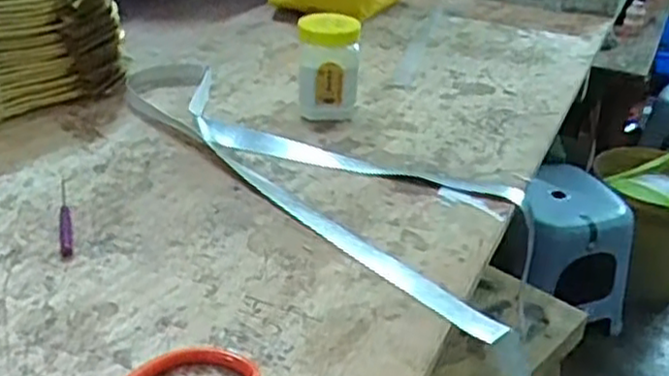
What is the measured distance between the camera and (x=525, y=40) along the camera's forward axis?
113.2 cm

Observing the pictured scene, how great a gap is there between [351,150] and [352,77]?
0.099m

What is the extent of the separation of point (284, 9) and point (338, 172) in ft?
1.716

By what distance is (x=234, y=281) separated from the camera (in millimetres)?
571

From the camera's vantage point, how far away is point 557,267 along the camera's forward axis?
1.467 meters

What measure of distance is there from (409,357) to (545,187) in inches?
43.67

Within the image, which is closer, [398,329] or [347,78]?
[398,329]

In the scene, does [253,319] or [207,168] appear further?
[207,168]

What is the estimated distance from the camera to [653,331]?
1632mm

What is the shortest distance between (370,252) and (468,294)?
92mm

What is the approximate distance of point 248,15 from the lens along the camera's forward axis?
1.193 metres

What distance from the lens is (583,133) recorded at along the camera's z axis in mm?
1644

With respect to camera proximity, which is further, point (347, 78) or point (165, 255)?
point (347, 78)

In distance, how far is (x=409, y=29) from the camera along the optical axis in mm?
1139

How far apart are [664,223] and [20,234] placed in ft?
4.236

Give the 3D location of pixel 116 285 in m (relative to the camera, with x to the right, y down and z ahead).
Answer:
(-0.169, 0.076, 0.564)

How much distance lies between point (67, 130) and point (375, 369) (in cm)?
47.4

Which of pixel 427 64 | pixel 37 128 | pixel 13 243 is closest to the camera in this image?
pixel 13 243

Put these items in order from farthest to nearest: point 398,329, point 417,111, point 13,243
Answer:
1. point 417,111
2. point 13,243
3. point 398,329

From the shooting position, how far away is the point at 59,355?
0.494 m

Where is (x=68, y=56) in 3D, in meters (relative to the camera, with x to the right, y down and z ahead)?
(-0.304, -0.150, 0.827)

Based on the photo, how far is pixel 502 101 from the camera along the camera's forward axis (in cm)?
92.4

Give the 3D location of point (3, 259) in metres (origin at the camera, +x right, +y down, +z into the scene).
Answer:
(-0.267, 0.057, 0.585)
